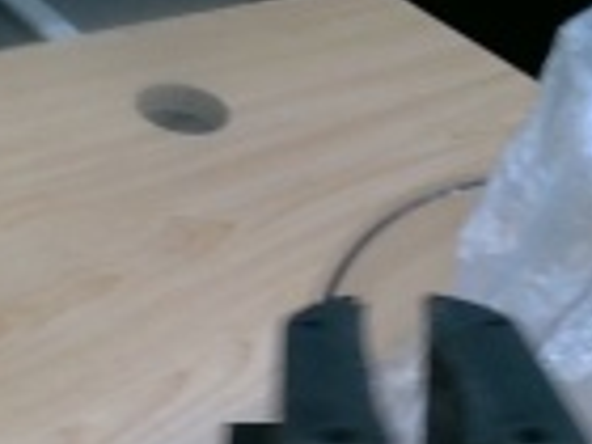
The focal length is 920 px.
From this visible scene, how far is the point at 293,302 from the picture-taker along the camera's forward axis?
1.296ft

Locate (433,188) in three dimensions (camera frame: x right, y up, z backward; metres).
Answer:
(0.074, 0.017, -0.497)

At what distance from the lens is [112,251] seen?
39.5cm

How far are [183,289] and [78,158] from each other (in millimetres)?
100

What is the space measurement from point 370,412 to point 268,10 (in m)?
0.56

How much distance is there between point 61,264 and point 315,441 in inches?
12.50

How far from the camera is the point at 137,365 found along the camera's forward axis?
345mm

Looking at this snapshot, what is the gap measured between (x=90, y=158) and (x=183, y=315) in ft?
0.37

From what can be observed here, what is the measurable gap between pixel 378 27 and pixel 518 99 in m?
0.11

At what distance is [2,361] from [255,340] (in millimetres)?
99

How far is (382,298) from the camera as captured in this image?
0.41 meters

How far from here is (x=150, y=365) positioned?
0.35 meters

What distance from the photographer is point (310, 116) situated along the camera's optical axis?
0.53m

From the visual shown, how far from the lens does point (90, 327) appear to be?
1.166 ft

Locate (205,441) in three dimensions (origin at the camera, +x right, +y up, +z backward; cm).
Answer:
(-3.3, -7.9, -32.3)

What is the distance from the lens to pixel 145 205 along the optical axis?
1.397 feet

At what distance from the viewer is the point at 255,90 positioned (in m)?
0.54

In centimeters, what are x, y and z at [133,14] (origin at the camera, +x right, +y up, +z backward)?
(-35.8, 45.0, -208.7)
